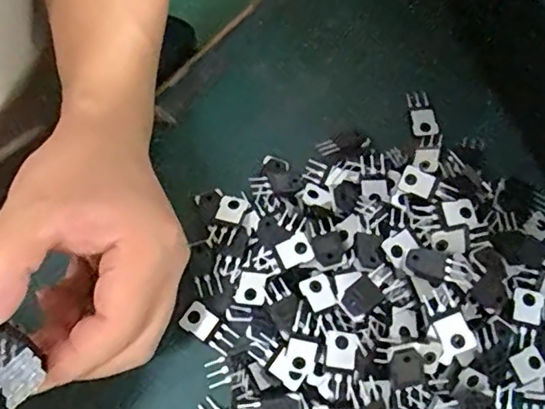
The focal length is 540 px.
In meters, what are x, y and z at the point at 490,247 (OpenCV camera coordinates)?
(0.114, 0.022, 0.283)

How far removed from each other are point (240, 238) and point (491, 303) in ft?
0.445

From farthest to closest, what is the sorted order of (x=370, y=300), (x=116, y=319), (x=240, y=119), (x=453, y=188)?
(x=240, y=119) > (x=453, y=188) > (x=370, y=300) > (x=116, y=319)

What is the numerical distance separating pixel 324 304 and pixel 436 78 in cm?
17.1

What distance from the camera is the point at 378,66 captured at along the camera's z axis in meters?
0.354

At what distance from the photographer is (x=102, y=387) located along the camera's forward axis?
0.286 meters

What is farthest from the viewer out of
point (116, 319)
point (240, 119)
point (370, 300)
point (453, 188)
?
point (240, 119)

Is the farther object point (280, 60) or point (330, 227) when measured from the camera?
point (280, 60)

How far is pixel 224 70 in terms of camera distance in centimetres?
35.0

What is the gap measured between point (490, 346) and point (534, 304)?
39 millimetres

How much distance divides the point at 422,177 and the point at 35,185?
0.637 feet

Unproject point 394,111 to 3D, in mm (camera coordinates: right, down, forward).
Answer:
(78, -59, 339)

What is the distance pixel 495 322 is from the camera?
27.6 centimetres

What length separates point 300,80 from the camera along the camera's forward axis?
0.354 m

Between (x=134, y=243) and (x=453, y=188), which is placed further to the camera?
(x=453, y=188)

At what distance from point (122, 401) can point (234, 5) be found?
138.7 cm

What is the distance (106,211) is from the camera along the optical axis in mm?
234

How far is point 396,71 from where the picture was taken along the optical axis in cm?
35.2

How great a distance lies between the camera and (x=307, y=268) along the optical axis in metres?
0.282

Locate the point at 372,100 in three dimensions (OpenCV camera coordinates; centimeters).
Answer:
(6.4, -6.7, 34.5)

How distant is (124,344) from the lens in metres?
0.226

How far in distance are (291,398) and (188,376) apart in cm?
5.7

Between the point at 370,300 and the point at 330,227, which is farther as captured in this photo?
the point at 330,227
